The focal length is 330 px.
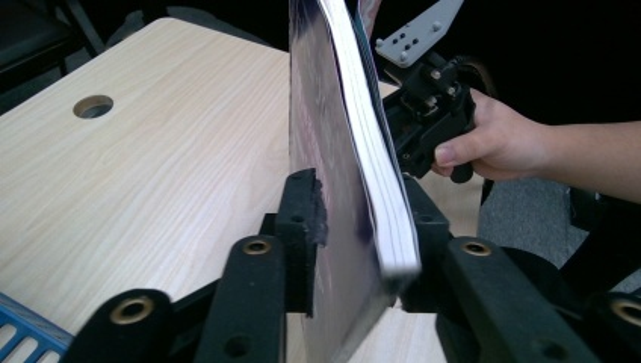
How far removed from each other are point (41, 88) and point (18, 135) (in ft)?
4.29

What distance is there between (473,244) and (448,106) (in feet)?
0.71

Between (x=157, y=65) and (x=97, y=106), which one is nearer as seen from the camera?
(x=97, y=106)

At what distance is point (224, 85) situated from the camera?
494 mm

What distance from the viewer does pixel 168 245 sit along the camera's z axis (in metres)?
0.33

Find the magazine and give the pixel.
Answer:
(333, 152)

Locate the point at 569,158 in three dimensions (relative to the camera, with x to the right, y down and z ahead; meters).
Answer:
(0.222, -0.020, 0.288)

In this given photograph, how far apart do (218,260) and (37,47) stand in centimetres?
100.6

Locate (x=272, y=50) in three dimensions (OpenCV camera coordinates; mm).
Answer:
(-78, -222, 558)

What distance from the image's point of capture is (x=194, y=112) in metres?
0.45

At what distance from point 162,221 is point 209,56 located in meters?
0.31

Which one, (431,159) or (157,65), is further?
(157,65)

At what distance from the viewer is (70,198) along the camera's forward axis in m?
0.36

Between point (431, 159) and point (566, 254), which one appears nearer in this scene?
point (431, 159)

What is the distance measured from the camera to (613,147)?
0.937ft

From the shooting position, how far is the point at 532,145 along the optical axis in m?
0.28

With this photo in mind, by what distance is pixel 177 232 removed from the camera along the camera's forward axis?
344 mm

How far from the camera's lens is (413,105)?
0.929ft
